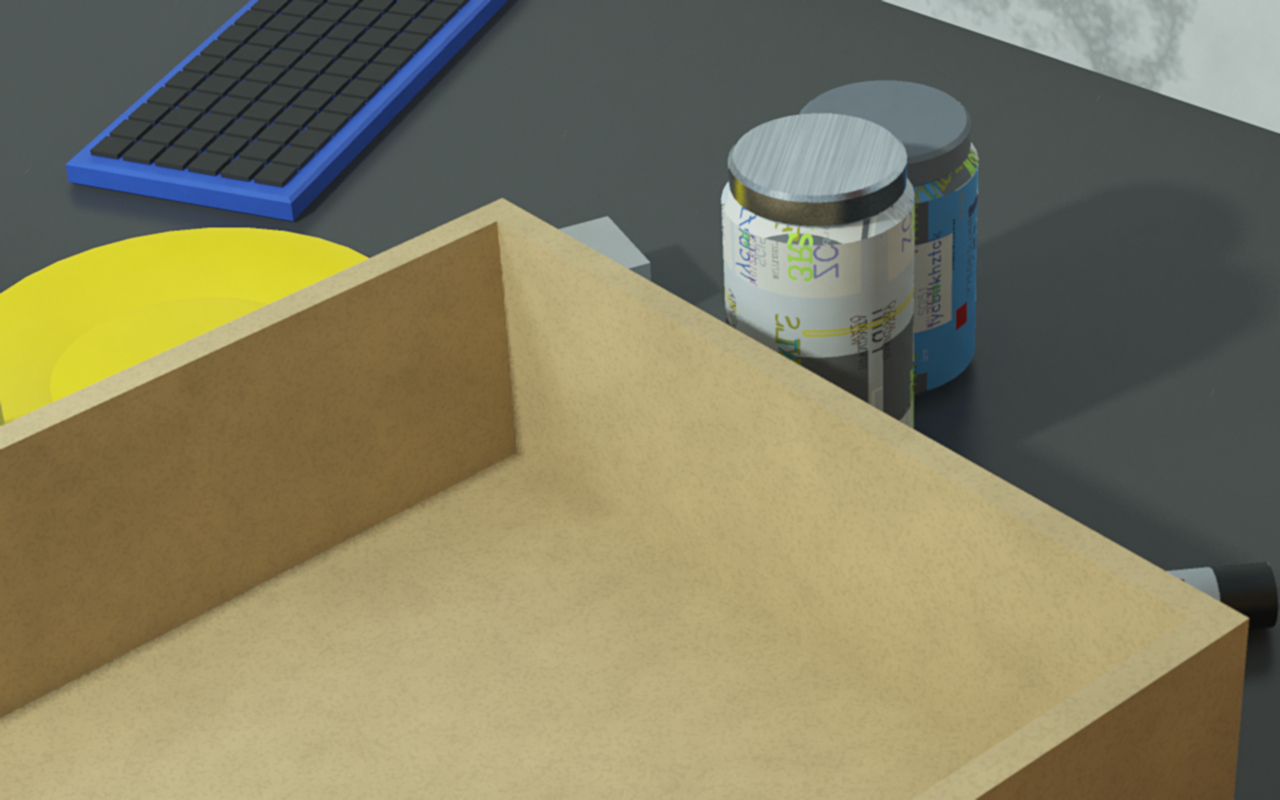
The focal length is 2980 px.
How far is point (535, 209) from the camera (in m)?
1.484
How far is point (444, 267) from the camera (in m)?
1.227
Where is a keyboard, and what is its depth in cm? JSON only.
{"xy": [278, 102], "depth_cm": 155.6}
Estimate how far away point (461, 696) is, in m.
1.163
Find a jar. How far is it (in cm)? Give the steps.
Position in the image: (825, 252)
Endpoints: (724, 270), (913, 271)
Span in the image = √((913 − 724)² + (271 − 270)²) = 189 px
True span ≈ 7.7 cm
Depth = focal length × true span / span in the image = 2980 × 7.7 / 189 = 121.4 cm
